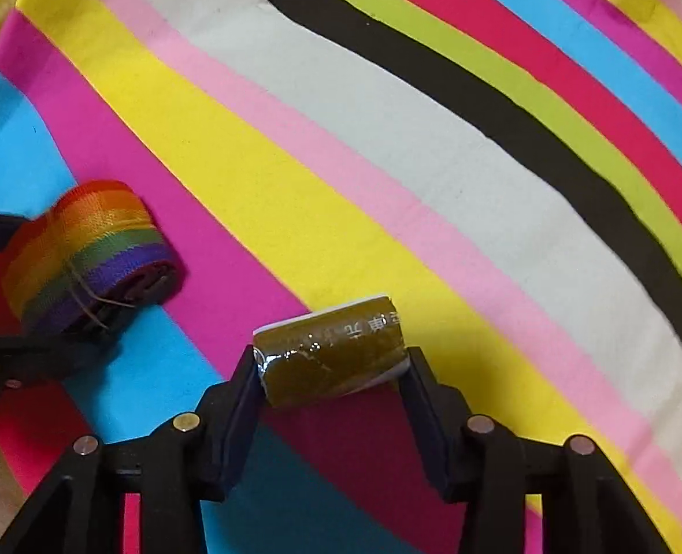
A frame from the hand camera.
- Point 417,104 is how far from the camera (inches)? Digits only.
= 7
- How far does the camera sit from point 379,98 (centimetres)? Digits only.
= 18
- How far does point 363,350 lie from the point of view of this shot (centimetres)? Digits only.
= 11
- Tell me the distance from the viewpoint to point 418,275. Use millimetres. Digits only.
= 145
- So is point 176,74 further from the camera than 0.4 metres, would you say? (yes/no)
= no
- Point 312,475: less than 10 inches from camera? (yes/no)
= yes
